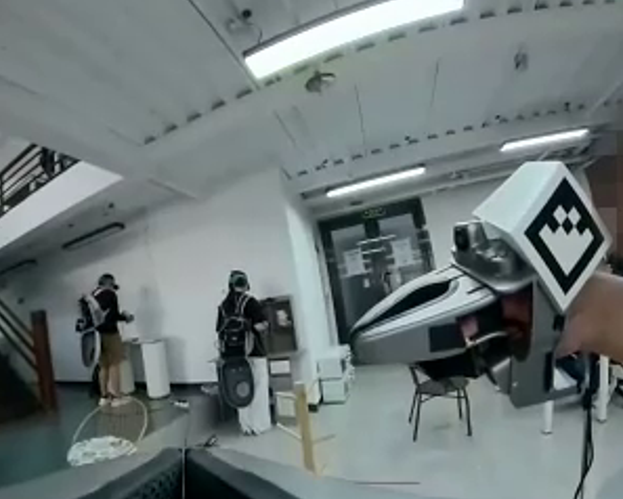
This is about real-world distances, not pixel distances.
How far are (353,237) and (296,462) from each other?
4360 mm

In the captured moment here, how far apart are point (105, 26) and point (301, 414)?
81.99 inches

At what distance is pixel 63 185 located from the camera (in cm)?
273.2

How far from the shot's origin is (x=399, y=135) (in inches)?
154.41

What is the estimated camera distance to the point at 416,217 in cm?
594.4

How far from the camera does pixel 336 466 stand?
6.836 feet

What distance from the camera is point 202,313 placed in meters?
3.608

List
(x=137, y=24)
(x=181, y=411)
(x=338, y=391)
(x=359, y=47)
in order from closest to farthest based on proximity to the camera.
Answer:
1. (x=137, y=24)
2. (x=359, y=47)
3. (x=181, y=411)
4. (x=338, y=391)

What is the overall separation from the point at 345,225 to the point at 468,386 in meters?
3.431

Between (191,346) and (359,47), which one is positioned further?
(191,346)

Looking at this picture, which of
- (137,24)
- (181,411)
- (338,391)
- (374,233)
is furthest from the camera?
(374,233)

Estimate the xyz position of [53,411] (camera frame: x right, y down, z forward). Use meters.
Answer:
(-2.740, 1.835, 2.415)

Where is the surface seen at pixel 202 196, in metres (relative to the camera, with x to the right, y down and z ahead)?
(-1.283, -0.683, 3.734)

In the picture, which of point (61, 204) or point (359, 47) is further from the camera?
point (61, 204)

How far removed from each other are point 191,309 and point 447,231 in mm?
4448

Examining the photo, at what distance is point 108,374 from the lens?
10.178ft

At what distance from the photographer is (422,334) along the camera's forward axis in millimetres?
228

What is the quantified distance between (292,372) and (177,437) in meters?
1.359

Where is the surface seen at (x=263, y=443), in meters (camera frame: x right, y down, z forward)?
(-0.317, 1.690, 2.493)

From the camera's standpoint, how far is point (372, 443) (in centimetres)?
240.9

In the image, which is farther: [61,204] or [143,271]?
[143,271]

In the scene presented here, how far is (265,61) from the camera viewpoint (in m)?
1.640

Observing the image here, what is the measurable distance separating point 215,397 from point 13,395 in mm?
2476
